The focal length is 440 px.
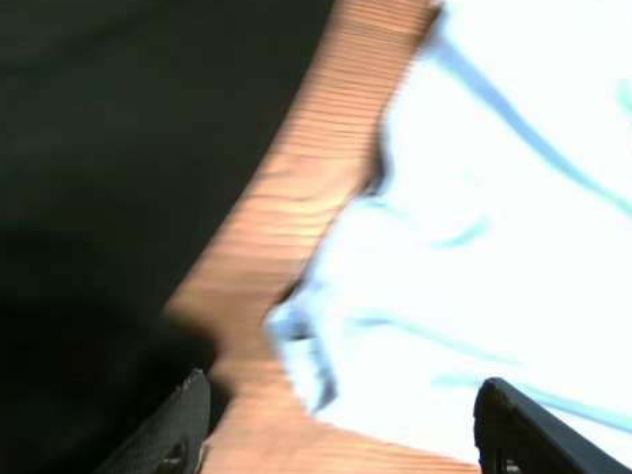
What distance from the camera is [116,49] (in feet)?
0.767

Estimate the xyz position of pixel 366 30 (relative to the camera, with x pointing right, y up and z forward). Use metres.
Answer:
(0.032, 0.129, 0.273)

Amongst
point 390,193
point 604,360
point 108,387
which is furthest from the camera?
point 604,360

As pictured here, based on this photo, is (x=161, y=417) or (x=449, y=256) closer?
(x=161, y=417)

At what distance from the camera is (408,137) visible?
10.87 inches

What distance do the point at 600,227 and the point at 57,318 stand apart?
33.7 cm

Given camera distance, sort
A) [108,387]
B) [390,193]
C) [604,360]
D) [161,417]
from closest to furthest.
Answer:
[161,417] < [108,387] < [390,193] < [604,360]

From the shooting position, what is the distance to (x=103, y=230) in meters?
0.236

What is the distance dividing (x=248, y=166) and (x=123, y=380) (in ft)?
0.427

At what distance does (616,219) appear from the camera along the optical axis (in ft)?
0.979

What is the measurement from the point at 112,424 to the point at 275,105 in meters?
0.188

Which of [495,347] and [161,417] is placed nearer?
[161,417]

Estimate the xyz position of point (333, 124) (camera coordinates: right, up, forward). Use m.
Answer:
(0.011, 0.069, 0.269)

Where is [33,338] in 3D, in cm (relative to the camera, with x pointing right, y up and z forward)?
(-13.3, -4.8, 21.6)

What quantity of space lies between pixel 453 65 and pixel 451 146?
5.2 cm

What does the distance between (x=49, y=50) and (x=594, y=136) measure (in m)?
0.337

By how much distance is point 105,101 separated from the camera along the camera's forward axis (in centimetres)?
23.5

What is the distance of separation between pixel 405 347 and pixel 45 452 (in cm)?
19.4

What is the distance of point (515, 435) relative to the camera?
7.4 cm

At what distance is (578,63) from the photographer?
0.295m

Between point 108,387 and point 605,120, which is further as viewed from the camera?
point 605,120

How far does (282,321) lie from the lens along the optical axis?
263mm

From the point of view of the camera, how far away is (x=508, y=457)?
7.8 centimetres
